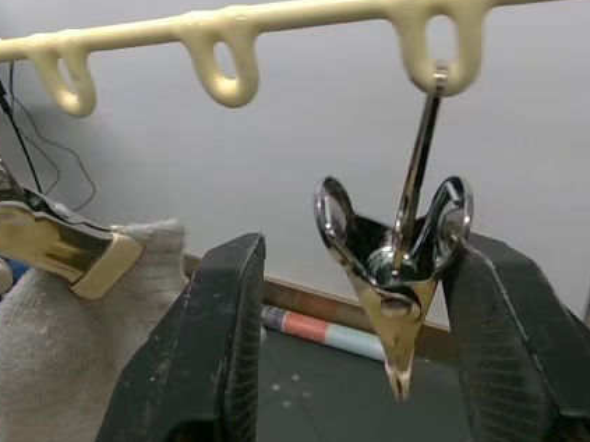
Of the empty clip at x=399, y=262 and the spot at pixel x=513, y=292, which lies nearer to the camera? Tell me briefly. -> The spot at pixel x=513, y=292, by the look of it.
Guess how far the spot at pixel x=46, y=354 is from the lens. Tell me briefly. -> 13.1cm, roughly.
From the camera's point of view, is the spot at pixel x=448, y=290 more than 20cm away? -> no
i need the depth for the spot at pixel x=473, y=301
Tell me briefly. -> 8.7cm.
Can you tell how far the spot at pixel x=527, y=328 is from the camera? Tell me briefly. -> About 7.0cm from the camera.
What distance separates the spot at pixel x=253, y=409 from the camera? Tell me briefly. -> Estimated at 8.1cm.
